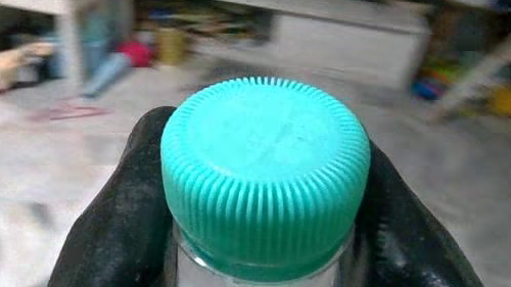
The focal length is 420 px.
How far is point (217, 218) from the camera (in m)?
0.057
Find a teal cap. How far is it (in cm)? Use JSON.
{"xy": [267, 156], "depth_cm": 6.0}
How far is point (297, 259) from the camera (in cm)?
6.1
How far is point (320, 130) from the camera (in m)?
0.064
